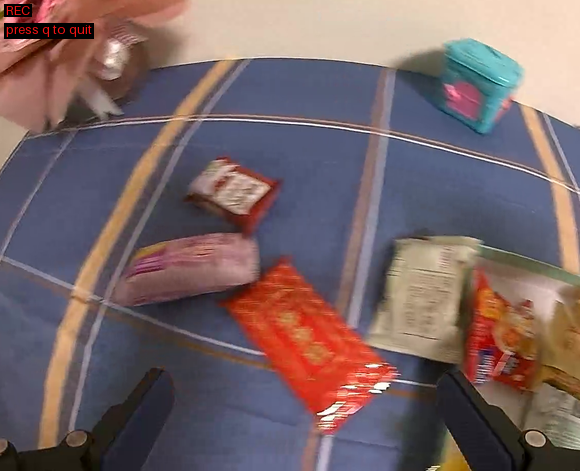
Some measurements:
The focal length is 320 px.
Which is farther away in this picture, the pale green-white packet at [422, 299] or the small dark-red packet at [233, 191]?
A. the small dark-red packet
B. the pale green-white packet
A
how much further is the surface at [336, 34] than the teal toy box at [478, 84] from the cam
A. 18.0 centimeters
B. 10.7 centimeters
B
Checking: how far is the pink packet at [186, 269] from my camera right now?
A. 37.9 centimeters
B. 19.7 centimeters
B
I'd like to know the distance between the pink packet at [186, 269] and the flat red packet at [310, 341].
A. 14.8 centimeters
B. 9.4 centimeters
B
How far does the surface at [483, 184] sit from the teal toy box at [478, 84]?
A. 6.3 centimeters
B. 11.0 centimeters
B
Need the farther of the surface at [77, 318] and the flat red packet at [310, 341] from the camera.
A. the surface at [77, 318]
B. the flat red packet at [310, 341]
A
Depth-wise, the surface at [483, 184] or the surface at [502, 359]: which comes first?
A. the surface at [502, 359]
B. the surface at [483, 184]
A
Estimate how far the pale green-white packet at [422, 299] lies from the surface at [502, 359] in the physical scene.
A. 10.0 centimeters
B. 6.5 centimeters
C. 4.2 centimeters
B
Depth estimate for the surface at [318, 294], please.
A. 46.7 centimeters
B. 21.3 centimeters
B
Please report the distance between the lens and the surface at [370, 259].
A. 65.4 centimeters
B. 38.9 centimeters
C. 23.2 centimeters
C
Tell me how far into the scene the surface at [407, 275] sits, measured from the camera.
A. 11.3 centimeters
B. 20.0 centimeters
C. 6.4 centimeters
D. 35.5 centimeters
B
